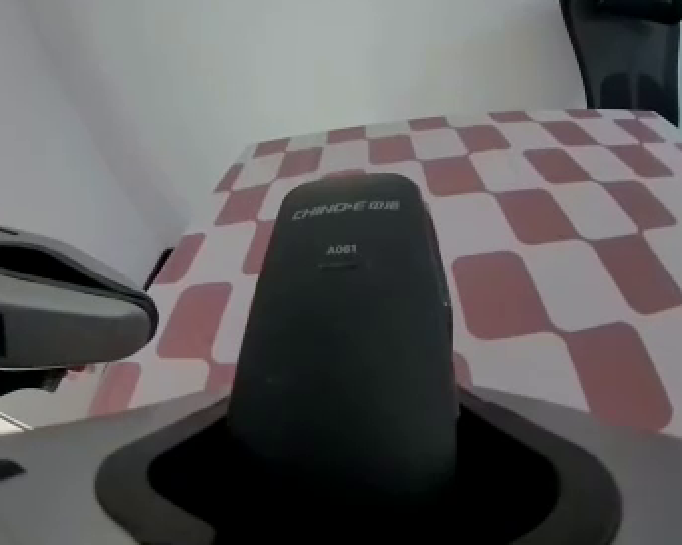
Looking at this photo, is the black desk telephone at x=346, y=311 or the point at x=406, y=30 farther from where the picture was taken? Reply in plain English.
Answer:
It's the point at x=406, y=30.
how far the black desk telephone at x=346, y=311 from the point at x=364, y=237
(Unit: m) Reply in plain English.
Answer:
It comes to 0.026 m.
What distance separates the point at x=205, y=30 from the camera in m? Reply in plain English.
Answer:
It's roughly 0.732 m from the lens.
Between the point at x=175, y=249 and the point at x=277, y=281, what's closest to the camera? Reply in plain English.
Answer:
The point at x=277, y=281 is closest.
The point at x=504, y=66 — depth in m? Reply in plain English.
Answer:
I'd estimate 0.783 m.
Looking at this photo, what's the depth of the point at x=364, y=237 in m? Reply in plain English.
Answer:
The camera is 0.094 m from the point at x=364, y=237.
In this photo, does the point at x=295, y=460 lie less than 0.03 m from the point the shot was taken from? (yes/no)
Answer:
No
